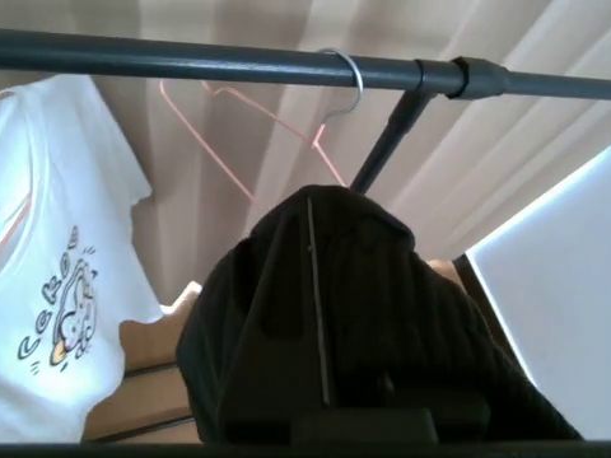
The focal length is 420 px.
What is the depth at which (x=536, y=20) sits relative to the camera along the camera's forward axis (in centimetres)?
66.9

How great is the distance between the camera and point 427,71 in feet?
1.069

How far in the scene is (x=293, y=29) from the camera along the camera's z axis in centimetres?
57.0

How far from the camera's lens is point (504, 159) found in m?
1.083

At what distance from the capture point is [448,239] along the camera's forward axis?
1545 mm

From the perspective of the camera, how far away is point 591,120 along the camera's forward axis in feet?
3.329

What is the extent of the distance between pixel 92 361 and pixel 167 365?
1.917 feet

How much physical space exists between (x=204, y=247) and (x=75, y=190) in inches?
24.76

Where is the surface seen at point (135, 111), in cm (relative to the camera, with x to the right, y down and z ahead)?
(-24.6, -17.1, 59.9)

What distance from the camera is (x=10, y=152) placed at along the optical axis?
368mm

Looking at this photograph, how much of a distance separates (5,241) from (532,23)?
788mm

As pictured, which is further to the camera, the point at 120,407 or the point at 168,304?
the point at 168,304

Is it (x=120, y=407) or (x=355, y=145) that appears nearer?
(x=355, y=145)

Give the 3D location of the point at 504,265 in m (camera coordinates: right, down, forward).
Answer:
(0.745, 0.135, 1.574)

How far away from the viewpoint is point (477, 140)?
961 mm

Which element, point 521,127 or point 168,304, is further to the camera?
point 168,304

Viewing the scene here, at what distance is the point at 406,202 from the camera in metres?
1.161

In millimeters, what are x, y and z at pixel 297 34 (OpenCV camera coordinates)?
(-11, -268, 575)

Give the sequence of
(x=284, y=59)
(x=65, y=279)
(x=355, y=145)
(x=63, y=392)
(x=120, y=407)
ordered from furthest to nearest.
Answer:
1. (x=120, y=407)
2. (x=355, y=145)
3. (x=63, y=392)
4. (x=65, y=279)
5. (x=284, y=59)

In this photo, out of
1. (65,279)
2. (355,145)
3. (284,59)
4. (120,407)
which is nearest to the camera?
(284,59)

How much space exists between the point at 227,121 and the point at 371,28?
0.910ft

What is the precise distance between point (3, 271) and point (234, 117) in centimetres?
43.1

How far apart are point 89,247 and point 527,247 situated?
1.387 meters
